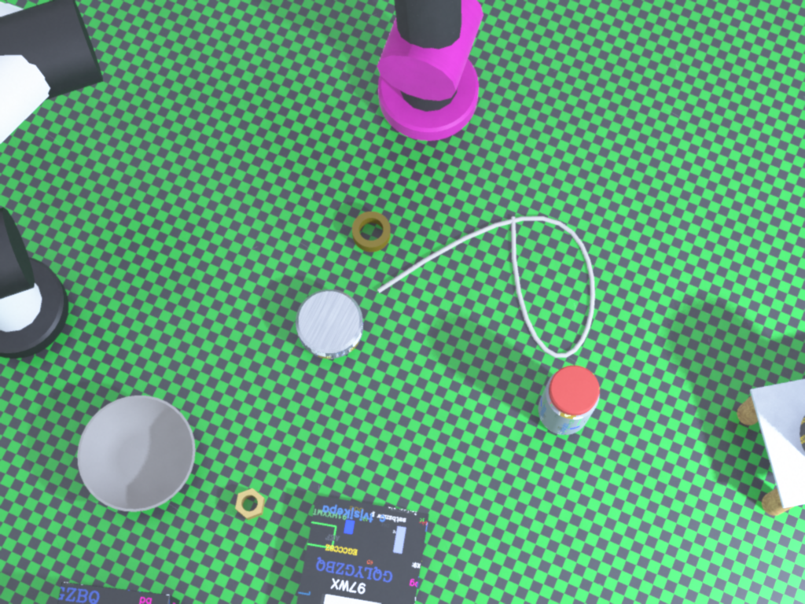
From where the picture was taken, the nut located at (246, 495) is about 1.63 metres away.
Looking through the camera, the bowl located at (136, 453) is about 1.66 metres away.
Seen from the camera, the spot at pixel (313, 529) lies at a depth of 1.61 metres.
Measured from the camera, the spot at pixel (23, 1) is 1.85 metres away.
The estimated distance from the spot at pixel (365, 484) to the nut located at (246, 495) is 0.15 metres.
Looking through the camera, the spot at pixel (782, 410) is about 1.59 metres away.
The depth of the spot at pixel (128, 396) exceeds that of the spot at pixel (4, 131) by 0.23 metres.
